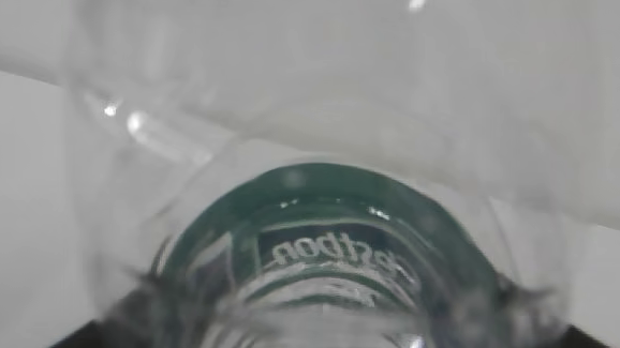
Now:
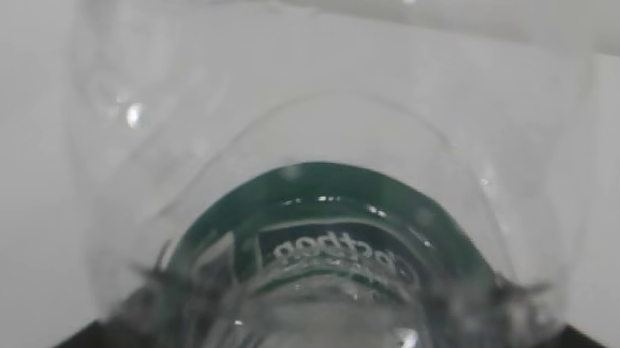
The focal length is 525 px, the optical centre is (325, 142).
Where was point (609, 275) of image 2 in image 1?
out of view
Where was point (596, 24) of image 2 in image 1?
[522, 180]
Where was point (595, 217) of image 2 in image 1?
out of view
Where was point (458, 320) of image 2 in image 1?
on the gripper
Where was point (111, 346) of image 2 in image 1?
on the gripper
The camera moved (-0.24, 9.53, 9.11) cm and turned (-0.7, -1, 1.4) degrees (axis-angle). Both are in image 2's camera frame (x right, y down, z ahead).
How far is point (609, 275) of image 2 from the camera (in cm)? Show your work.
Same point in image 1: out of view, so can't triangulate
Depth by eye ≈ 18.7 cm
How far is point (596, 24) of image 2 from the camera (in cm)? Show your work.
Same point in image 1: (522, 180)
Lens distortion: small
Without the rotation = (522, 180) rotated by (0.7, 1, -1.4) degrees = (533, 169)
Disparity in y = 169 − 24 = 145 px
Pixels from centre = 169 − 142 = 27 px
Depth = (focal length × move down − pixels from centre × move ahead) ÷ disparity = (525 × 9.53 − 27 × 9.11) ÷ 145 = (5003.25 − 245.97) ÷ 145 = 4757.28 ÷ 145 = 32.8 cm
